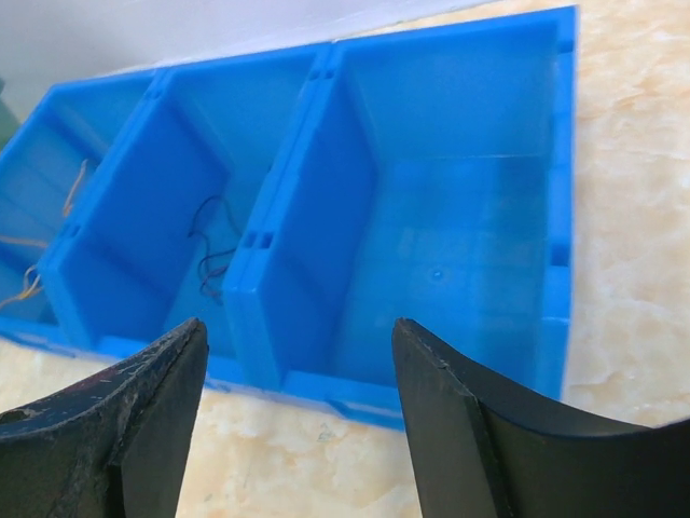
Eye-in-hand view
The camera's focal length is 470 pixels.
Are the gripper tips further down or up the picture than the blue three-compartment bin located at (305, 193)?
Down.
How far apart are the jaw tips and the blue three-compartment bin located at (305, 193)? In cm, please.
14.3 cm.
